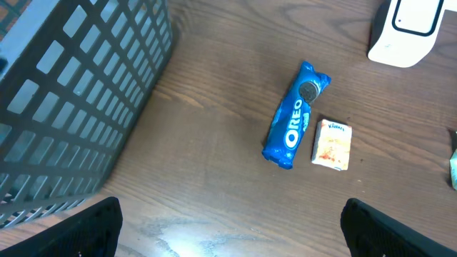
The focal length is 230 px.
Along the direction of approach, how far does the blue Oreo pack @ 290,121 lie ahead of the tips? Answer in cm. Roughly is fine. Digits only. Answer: 28
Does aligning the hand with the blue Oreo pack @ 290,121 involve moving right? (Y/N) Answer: Y
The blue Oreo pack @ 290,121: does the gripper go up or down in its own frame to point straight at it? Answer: down
